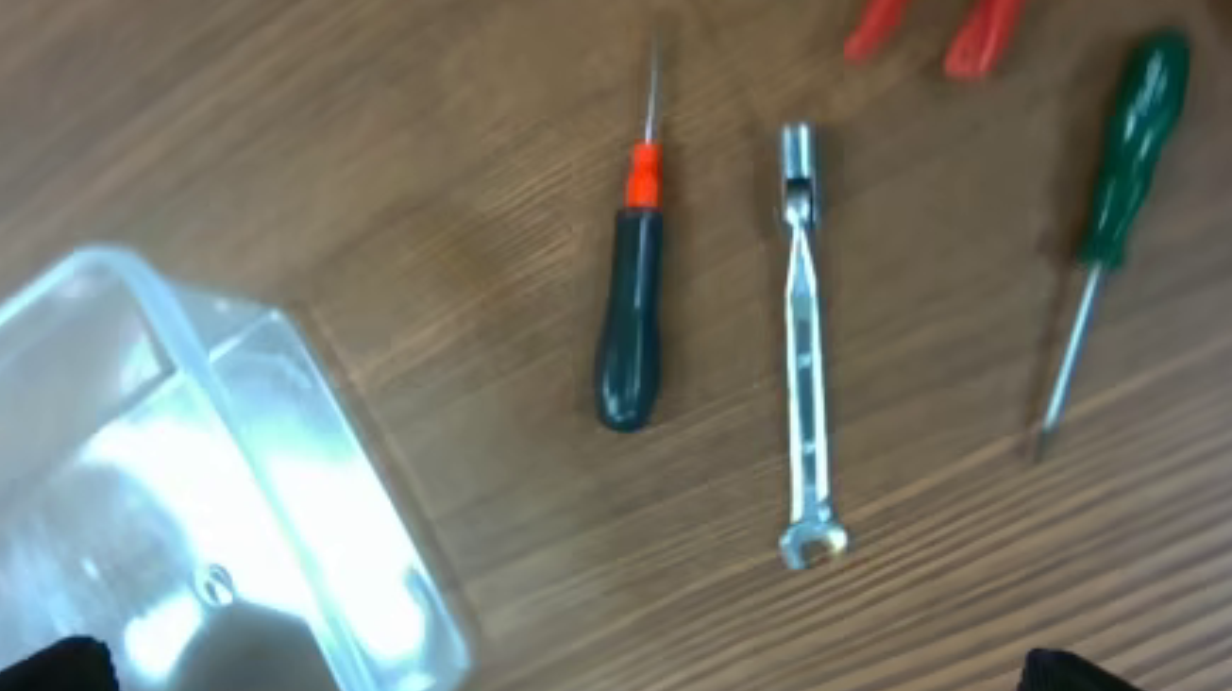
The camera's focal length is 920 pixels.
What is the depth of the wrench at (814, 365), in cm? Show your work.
Actual size ≈ 14.0 cm
Edges: (814, 143), (814, 562)
Size in the image = 562 - 143 = 419 px
Distance = focal length * actual size / size in the image = 920 * 14.0 / 419 = 30.7 cm
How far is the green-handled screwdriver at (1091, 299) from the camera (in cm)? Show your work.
Actual size ≈ 13.2 cm
Edges: (1047, 452), (1170, 33)
Size in the image = sqrt((1170 - 1047)^2 + (452 - 33)^2) = 437 px
Distance = focal length * actual size / size in the image = 920 * 13.2 / 437 = 27.8 cm
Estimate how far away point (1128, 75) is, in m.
0.279
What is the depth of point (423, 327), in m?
0.349
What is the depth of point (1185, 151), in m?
0.286
